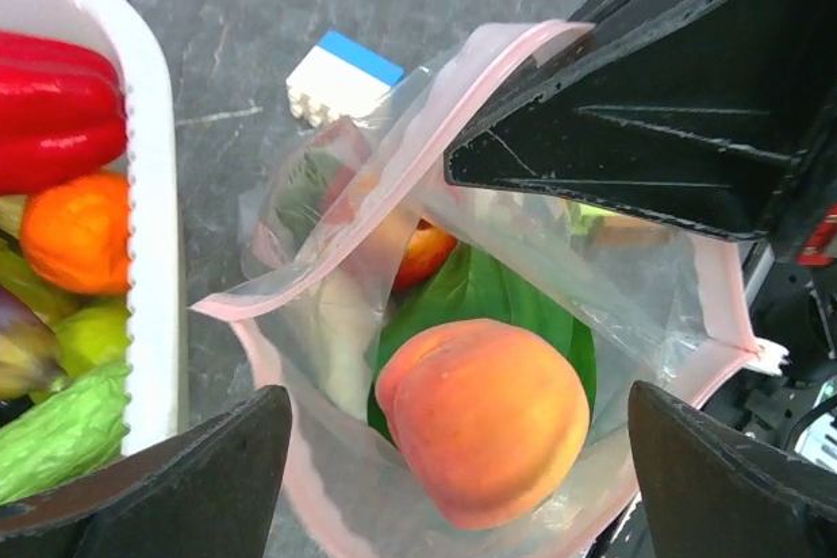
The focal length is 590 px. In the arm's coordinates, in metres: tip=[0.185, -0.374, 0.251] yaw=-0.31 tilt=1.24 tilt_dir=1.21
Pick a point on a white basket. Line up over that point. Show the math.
White basket: at (103, 26)
Spot straight below the gripper: (408, 483)
Gap right in the picture ~ -0.156 m
Gap up in the picture ~ 0.191 m
Picture right, in the arm's axes = (cos(yaw), sin(yaw)) = (cos(-0.31), sin(-0.31)) = (0.952, -0.305)
Picture up, in the arm's axes = (-sin(yaw), cos(yaw)) = (0.305, 0.952)
Move = gap right * picture right + gap up * picture up = -0.156 * (0.952, -0.305) + 0.191 * (0.305, 0.952) = (-0.090, 0.229) m
New position = tip + move = (0.185, -0.374) + (-0.090, 0.229) = (0.095, -0.145) m
Length of the move = sqrt((-0.090)**2 + 0.229**2) = 0.246 m
Lined up before the move (within 0.02 m)? 0.246 >= 0.02, so no
